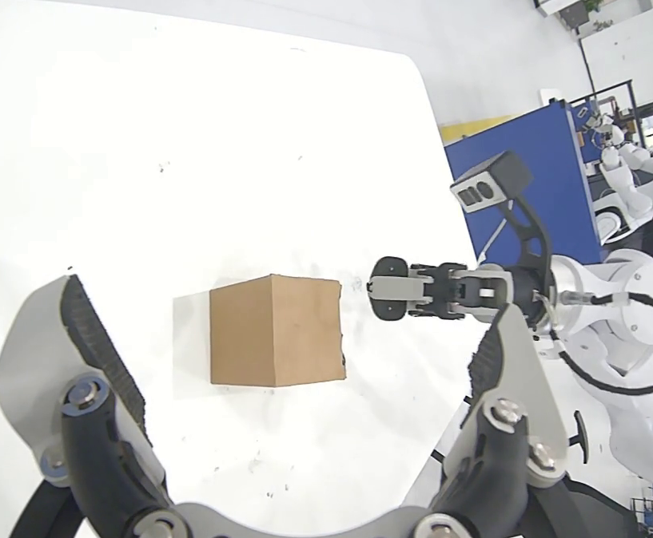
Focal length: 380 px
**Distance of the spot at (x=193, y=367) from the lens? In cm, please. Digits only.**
29.7

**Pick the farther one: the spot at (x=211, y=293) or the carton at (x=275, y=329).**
spot at (x=211, y=293)

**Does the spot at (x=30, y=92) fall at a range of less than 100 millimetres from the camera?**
no

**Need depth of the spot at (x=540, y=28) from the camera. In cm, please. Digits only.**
543.9

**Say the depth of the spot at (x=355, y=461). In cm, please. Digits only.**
42.6

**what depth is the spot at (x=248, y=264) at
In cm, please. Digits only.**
36.1

